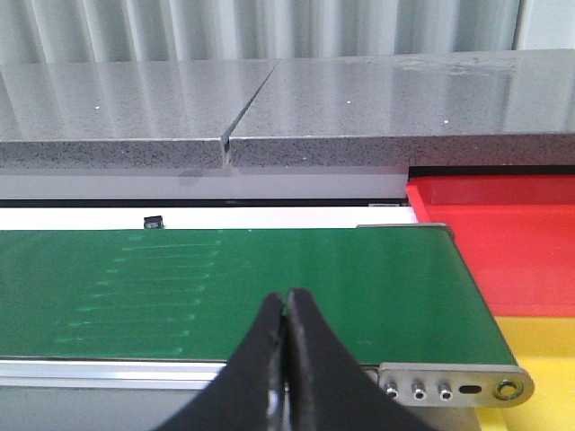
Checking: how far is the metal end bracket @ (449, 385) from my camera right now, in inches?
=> 9.3 in
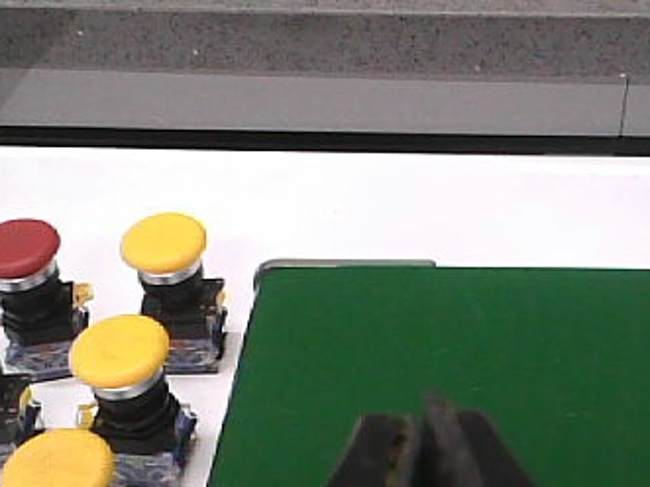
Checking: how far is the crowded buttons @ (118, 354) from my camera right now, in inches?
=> 15.3 in
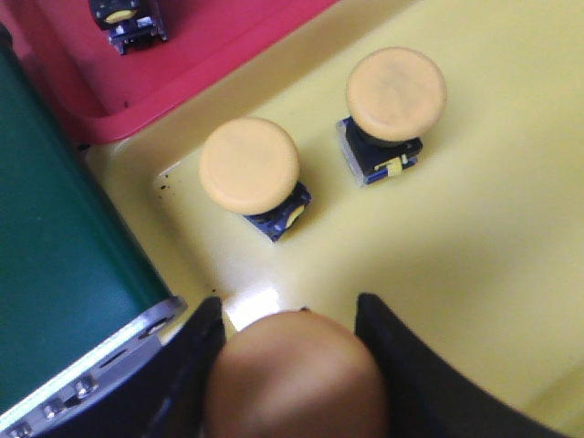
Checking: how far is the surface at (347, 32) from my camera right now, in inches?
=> 10.2 in
